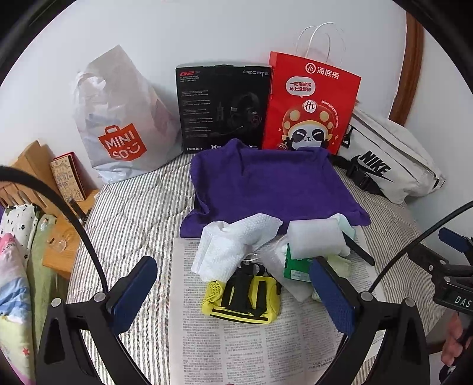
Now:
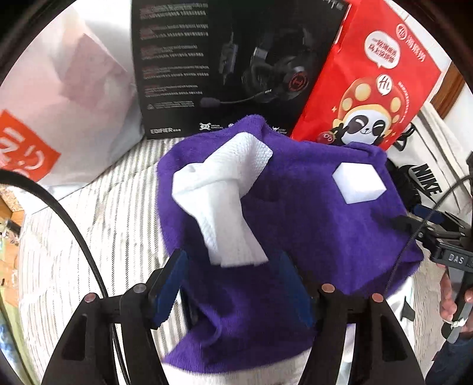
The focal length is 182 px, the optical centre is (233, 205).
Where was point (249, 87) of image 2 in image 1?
[232, 126]
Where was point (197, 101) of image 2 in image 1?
[208, 134]
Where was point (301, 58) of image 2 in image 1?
[254, 107]
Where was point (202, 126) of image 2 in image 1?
[212, 147]
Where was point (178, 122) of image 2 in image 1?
[200, 144]
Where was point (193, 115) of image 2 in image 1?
[207, 141]
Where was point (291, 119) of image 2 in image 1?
[259, 139]
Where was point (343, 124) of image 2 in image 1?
[289, 137]
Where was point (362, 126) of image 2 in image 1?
[303, 136]
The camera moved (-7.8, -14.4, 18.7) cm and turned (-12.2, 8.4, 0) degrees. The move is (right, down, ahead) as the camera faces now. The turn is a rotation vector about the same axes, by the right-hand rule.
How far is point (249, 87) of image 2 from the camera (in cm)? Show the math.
In image 1: (232, 126)
Lens distortion: too large to triangulate
Depth by eye ≈ 17.4 cm
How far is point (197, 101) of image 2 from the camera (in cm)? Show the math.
In image 1: (208, 134)
Lens distortion: too large to triangulate
Depth by eye ≈ 18.1 cm
